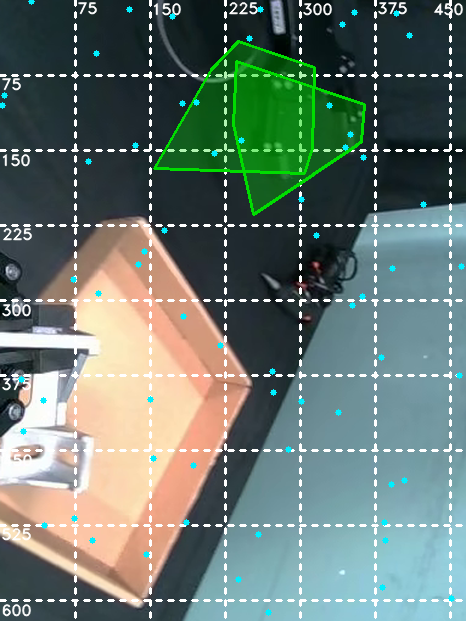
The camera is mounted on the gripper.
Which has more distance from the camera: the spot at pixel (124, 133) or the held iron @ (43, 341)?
the spot at pixel (124, 133)
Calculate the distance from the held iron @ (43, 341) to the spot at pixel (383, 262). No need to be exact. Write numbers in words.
one thousand forty-four millimetres
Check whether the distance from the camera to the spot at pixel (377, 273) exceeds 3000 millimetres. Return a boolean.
false
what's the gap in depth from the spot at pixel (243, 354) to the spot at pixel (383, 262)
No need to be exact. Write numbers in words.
five hundred ninety millimetres
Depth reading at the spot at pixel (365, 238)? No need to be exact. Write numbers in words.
one thousand one hundred seventy-five millimetres
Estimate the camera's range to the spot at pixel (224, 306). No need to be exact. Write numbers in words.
four hundred seventy-seven millimetres
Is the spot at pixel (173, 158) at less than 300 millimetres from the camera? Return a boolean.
false
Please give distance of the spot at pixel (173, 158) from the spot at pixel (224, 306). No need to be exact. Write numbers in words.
one hundred fifty-one millimetres
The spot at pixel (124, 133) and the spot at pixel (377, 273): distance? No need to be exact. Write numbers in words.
eight hundred thirty-one millimetres
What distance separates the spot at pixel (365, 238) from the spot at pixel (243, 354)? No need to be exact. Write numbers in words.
seven hundred seventy-one millimetres
